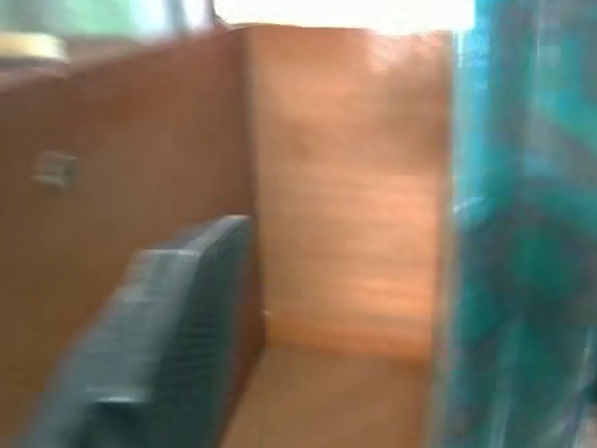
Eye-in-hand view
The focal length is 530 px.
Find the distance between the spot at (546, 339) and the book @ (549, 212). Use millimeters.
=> 18 mm.
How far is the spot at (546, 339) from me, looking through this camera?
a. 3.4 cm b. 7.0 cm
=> b. 7.0 cm
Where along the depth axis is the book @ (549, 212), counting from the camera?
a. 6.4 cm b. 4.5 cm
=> a. 6.4 cm
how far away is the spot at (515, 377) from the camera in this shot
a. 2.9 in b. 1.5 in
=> a. 2.9 in
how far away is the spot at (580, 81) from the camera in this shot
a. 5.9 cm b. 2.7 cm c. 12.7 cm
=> a. 5.9 cm
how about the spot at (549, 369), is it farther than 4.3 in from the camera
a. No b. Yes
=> a. No
